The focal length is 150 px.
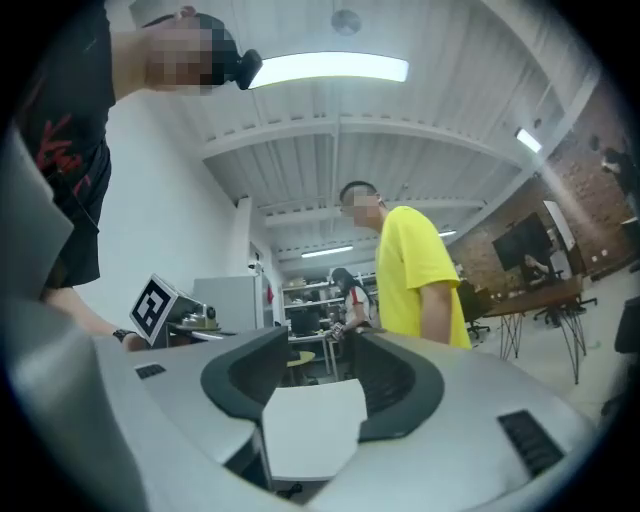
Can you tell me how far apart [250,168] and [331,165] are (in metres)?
1.068

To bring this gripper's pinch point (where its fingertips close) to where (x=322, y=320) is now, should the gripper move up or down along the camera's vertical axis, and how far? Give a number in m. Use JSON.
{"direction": "down", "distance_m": 1.509}

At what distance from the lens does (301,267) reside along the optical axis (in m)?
4.309

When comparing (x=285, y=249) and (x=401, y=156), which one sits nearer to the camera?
(x=401, y=156)

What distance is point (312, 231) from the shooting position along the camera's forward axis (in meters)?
3.397

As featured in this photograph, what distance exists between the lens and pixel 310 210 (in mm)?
2668

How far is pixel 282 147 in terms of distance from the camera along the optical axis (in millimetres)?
1541

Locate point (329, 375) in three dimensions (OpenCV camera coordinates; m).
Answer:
(0.168, 2.253, 2.336)

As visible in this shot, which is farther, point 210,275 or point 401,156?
point 401,156

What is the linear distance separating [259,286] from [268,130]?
4.706 feet

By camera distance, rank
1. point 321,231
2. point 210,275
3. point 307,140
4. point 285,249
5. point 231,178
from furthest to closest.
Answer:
point 285,249, point 321,231, point 231,178, point 307,140, point 210,275

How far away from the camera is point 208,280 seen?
987mm

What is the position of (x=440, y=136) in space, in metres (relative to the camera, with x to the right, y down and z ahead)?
(1.455, -1.413, 1.267)

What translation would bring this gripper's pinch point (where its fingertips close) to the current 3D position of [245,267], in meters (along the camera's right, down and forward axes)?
(-0.871, 0.118, 1.561)

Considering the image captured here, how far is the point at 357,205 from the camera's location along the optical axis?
68.3cm

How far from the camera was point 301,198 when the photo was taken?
238.7 cm

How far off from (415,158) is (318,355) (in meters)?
4.155

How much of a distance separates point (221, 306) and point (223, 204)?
136.2 centimetres

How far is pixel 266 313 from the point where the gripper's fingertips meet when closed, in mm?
1103

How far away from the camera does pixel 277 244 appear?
3707 millimetres

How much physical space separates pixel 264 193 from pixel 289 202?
425 millimetres

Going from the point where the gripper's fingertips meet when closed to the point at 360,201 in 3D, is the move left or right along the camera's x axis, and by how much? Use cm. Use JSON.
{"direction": "right", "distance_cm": 19.5}

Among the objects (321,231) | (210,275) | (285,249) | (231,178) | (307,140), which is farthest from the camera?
(285,249)

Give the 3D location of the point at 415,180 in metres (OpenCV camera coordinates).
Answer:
(1.655, -1.263, 2.238)

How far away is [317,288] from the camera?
12.793ft

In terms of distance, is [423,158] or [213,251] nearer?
[213,251]

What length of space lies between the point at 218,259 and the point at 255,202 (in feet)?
3.827
